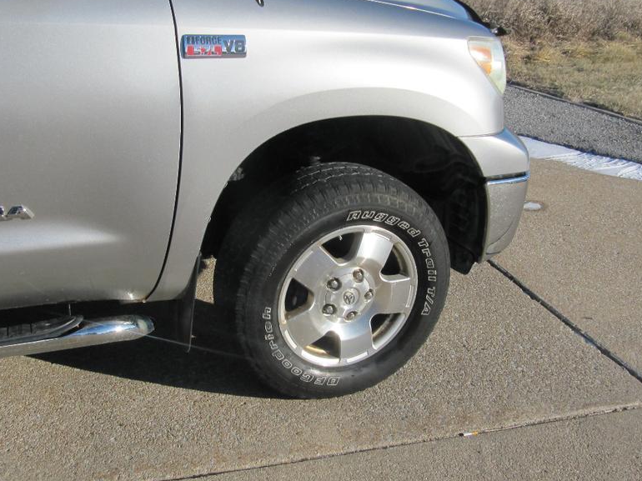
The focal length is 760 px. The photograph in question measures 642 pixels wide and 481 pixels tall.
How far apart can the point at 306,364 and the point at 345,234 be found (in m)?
0.51

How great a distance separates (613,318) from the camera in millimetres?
3733

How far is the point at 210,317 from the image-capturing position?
355cm

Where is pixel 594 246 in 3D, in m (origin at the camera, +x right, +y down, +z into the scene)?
(1.64, 0.03, 4.58)

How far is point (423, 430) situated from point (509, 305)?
3.85 feet

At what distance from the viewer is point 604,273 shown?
13.8ft

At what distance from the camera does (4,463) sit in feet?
8.45

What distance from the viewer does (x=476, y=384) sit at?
10.3 feet

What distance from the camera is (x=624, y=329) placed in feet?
11.9

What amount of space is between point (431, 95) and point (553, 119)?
568 cm

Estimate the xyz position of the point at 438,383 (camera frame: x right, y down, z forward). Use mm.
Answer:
(482, 590, 3145)

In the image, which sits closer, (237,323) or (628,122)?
(237,323)

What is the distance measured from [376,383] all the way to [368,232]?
0.63 m

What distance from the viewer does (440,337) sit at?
3.50m

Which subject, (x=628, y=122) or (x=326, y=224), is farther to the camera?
(x=628, y=122)

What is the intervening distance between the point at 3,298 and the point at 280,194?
3.20 ft

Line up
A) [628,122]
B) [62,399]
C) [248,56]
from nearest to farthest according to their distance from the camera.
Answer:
[248,56]
[62,399]
[628,122]

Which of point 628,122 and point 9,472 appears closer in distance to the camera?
point 9,472

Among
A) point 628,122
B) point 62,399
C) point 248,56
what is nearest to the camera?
point 248,56

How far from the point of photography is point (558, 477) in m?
2.64

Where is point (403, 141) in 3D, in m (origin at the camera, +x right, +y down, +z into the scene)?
(0.35, -0.42, 3.17)

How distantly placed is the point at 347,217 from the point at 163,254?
0.66 metres

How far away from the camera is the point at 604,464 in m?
2.72
